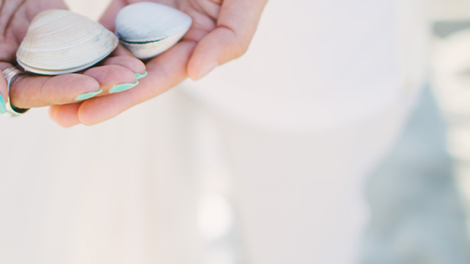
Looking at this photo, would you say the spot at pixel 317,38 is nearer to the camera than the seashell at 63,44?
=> No
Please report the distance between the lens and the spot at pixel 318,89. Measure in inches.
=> Somewhere near 24 inches.
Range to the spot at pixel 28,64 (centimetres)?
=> 42 centimetres, roughly.
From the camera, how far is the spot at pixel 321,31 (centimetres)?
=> It's roughly 58 centimetres from the lens.
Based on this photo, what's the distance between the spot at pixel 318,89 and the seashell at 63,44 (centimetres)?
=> Somewhere around 27 centimetres.
